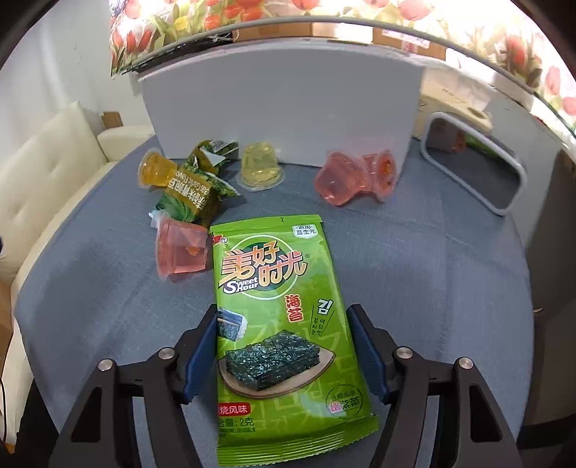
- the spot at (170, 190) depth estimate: 17.2 cm
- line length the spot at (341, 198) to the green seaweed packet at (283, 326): 11.1 cm
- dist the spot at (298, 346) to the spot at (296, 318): 1.5 cm
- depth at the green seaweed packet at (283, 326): 10.1 cm
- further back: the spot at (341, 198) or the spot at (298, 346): the spot at (341, 198)
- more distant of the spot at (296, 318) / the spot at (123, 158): the spot at (123, 158)
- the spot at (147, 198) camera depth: 20.7 cm
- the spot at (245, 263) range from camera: 12.6 cm
